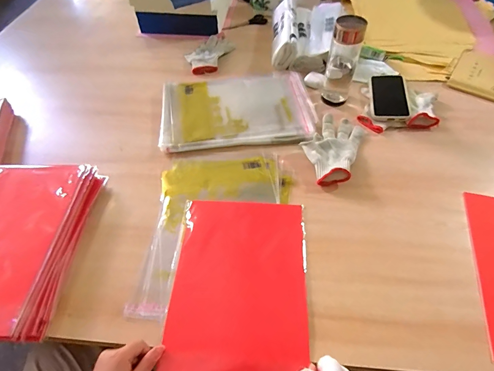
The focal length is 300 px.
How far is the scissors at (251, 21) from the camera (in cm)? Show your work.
Edges: (222, 28), (267, 21)
Physical size across the line of sight: about 15.2 cm
Size in the image = sqrt((267 - 222)^2 + (28 - 21)^2) = 46 px
Depth = focal length * physical size / size in the image = 300 * 15.2 / 46 = 99.1 cm
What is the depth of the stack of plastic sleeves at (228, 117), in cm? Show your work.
Edges: (159, 125), (315, 110)
Physical size across the line of sight: about 38.0 cm
Size in the image = sqrt((315 - 159)^2 + (125 - 110)^2) = 157 px
Depth = focal length * physical size / size in the image = 300 * 38.0 / 157 = 72.6 cm
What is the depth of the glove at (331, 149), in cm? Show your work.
Edges: (342, 118), (321, 186)
Physical size across the line of sight: about 14.9 cm
Size in the image = sqrt((342 - 321)^2 + (186 - 118)^2) = 71 px
Depth = focal length * physical size / size in the image = 300 * 14.9 / 71 = 63.0 cm
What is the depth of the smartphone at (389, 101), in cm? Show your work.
Edges: (388, 75), (388, 121)
Physical size across the line of sight: about 11.1 cm
Size in the image = 121 - 75 = 46 px
Depth = focal length * physical size / size in the image = 300 * 11.1 / 46 = 72.4 cm
